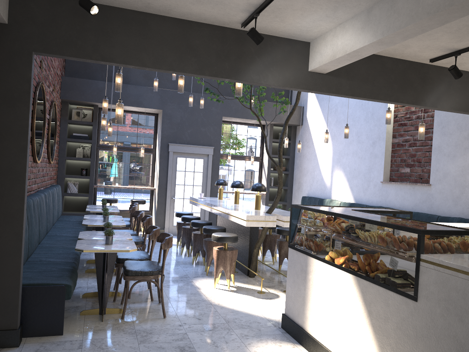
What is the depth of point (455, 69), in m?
4.21
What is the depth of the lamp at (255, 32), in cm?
353.3
